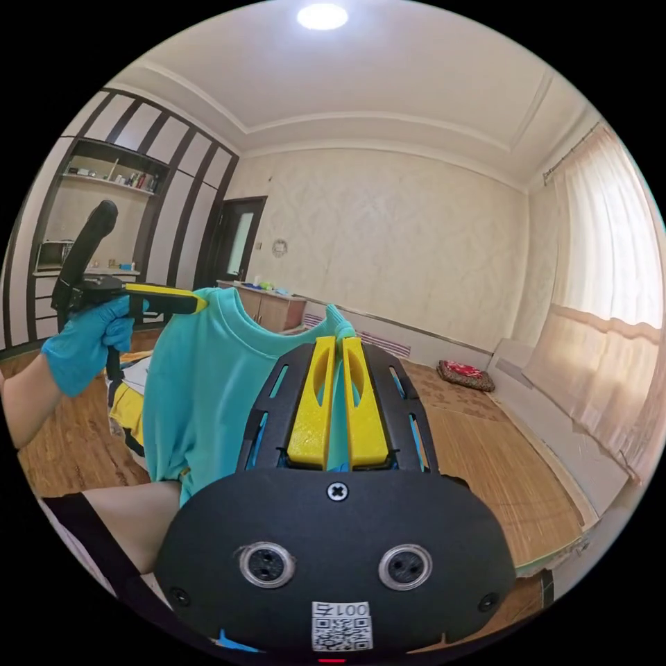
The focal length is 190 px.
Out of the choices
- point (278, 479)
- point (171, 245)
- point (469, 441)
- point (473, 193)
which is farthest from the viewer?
point (171, 245)

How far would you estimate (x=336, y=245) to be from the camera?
7.510ft

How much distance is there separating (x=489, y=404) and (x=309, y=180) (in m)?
3.44

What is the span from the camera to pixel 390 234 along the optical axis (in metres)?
2.09

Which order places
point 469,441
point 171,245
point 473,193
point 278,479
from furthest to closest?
point 171,245 → point 473,193 → point 469,441 → point 278,479

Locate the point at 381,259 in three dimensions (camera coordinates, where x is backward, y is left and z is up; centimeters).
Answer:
(-216.5, -54.6, 92.2)

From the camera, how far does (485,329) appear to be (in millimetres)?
1912

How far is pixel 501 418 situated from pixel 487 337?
1191mm

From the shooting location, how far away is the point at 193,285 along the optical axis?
2.82 meters

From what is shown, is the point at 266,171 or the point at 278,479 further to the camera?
the point at 266,171

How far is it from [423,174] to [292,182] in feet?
6.12

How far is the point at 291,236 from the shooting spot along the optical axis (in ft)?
8.04

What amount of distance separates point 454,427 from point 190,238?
13.446 ft

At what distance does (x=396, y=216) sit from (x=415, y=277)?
31.59 inches

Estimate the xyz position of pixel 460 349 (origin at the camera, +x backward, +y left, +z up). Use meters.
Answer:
(-2.029, -1.484, -0.152)

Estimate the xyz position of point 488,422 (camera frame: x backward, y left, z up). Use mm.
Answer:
(-989, -1027, -574)

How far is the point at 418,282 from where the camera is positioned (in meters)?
2.08

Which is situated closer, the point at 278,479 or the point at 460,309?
the point at 278,479

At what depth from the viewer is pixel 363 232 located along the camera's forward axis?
2176 mm

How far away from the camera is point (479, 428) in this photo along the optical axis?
3.007ft

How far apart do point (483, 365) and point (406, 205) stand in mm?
2175

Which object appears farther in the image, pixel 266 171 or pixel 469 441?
pixel 266 171

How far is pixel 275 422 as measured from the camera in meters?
0.07
